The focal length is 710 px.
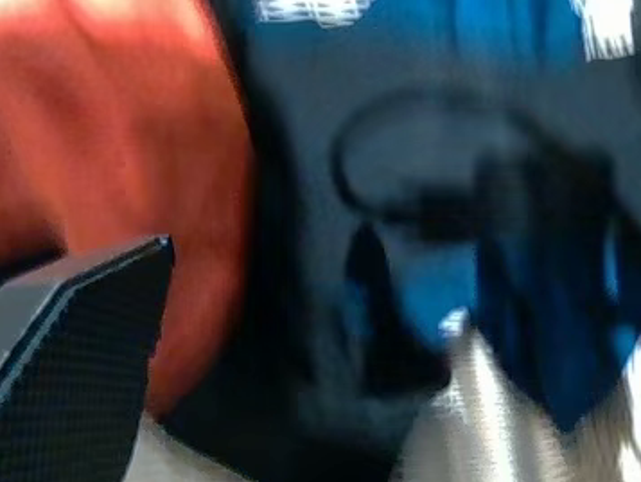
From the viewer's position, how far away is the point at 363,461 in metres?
0.267

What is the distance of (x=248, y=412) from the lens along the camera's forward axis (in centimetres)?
27.3

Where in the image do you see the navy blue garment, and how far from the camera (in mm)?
(530,9), 245 mm

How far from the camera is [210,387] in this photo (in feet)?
0.902

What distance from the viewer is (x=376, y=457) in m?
0.266

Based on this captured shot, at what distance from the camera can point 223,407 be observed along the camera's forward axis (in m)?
0.274

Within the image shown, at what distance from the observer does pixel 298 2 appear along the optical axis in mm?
276

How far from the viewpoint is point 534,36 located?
244 mm
